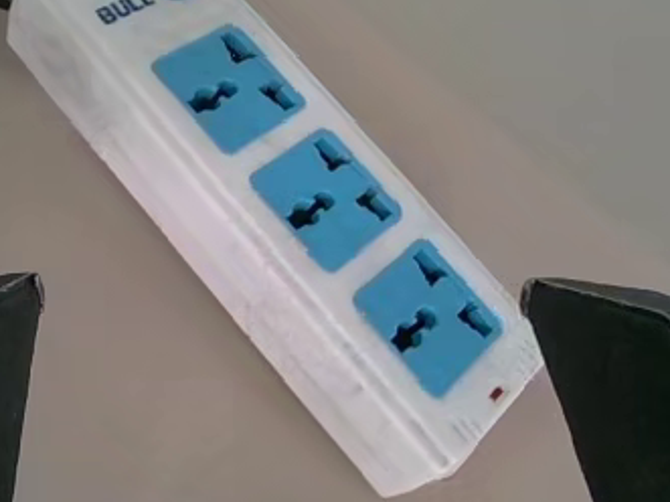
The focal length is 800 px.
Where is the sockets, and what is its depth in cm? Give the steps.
Position in the image: (274, 189)
Edges: (288, 149), (368, 246)
Apparent size = sqrt((368 - 288)^2 + (246 - 149)^2) = 126 px
Physical size: about 3.8 cm
Distance = focal length * physical size / apparent size = 800 * 3.8 / 126 = 24.1 cm
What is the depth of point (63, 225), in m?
0.255
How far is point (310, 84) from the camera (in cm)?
26.5
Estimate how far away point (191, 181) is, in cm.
23.3
